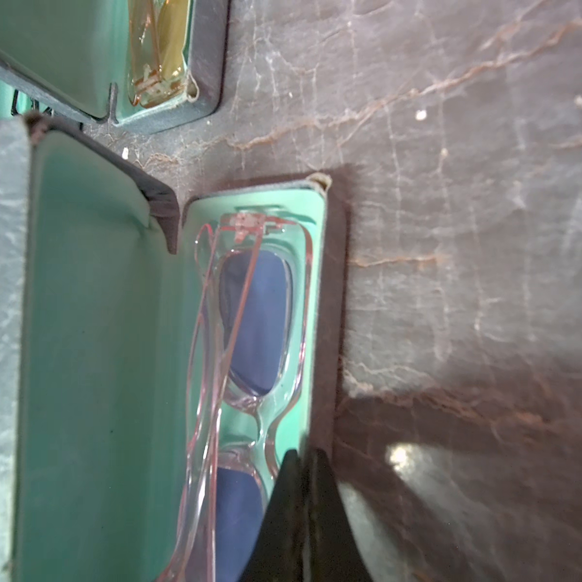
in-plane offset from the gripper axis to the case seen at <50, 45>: Left by 11.1 cm and up by 11.2 cm
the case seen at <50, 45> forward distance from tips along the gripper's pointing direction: 10.5 cm
